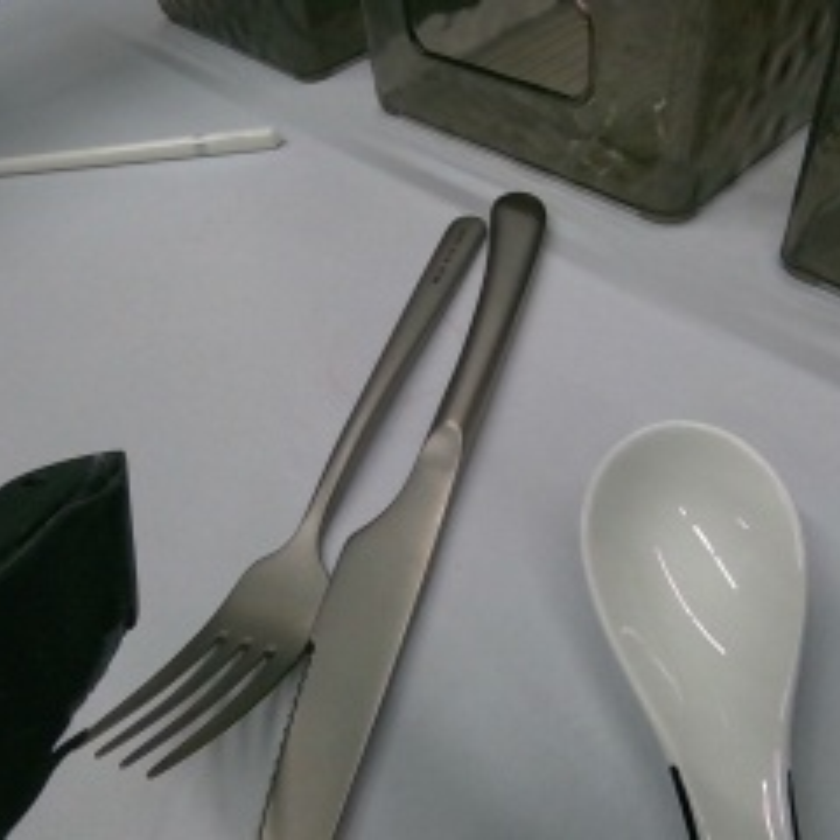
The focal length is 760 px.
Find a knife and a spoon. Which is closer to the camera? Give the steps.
Knife: at (386, 554), depth ≈ 17.1 cm
Spoon: at (694, 554), depth ≈ 14.9 cm
Depths: 14.9 < 17.1
Answer: spoon
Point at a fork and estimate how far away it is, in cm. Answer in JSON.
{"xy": [246, 649], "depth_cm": 16.0}
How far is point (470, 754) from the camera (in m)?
0.140
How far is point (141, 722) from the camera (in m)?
0.154
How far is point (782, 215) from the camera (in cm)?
23.3
